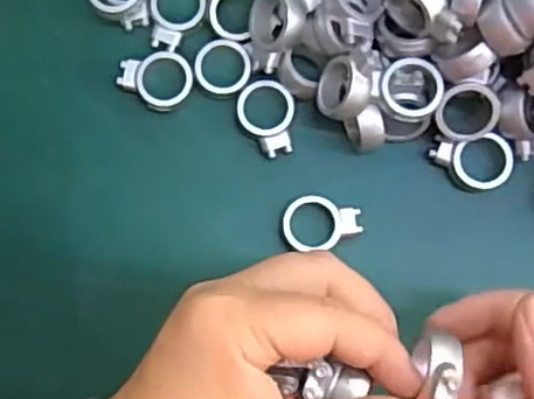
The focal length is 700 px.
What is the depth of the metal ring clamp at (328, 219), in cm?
30.9
